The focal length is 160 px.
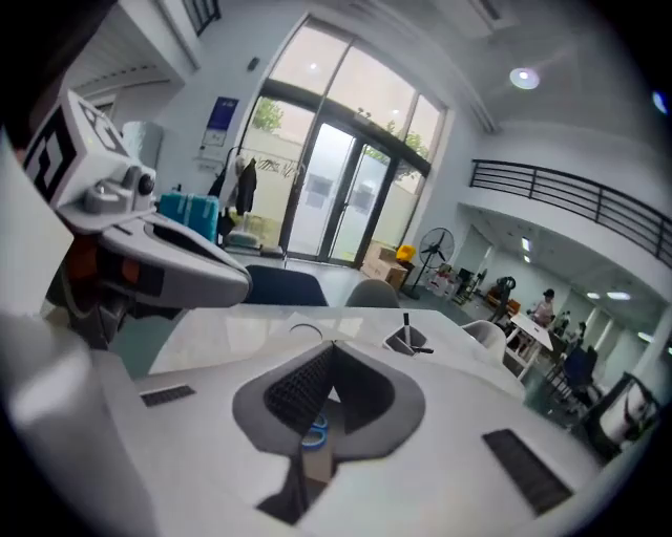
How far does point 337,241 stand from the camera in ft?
9.672

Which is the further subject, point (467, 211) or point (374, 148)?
point (467, 211)

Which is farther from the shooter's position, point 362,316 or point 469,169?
point 469,169

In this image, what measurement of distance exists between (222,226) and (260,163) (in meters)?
0.996

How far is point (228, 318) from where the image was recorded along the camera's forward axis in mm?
366

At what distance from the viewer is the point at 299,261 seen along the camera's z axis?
8.933ft

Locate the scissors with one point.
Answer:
(314, 428)

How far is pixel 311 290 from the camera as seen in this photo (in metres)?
0.573

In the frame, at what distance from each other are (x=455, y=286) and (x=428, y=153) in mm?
3288

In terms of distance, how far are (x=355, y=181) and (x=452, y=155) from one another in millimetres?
2446

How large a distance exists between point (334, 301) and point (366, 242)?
155.4 cm

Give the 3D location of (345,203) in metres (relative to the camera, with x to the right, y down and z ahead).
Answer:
(0.155, -1.090, 2.677)

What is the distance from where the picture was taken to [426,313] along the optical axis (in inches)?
30.71

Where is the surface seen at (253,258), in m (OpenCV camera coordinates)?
(-1.252, -0.104, 2.195)

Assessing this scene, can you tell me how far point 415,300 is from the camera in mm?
2784

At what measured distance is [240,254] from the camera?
2.161 meters

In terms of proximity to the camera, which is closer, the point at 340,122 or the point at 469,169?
the point at 340,122

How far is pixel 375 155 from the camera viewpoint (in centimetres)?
247.9
